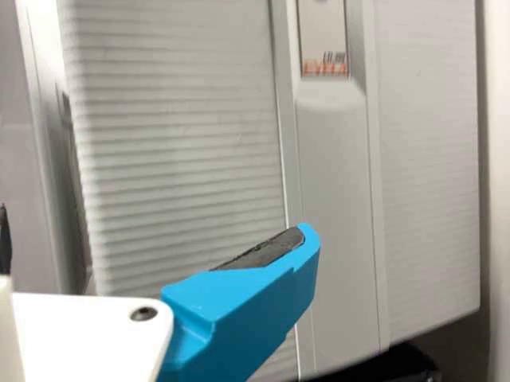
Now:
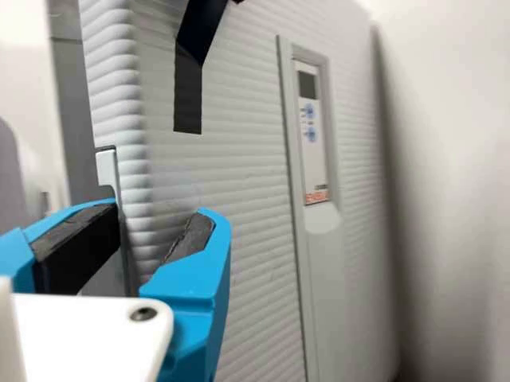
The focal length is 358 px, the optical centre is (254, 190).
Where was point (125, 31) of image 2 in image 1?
out of view
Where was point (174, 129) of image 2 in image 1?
out of view
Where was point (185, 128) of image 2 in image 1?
out of view
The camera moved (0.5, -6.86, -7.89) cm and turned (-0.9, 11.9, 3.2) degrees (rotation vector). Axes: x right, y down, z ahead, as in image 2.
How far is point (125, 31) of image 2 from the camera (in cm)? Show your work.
Match in image 1: out of view, so can't triangulate
Depth ≈ 12.1 cm
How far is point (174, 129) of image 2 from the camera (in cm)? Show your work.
Match in image 1: out of view, so can't triangulate
Depth ≈ 13.3 cm
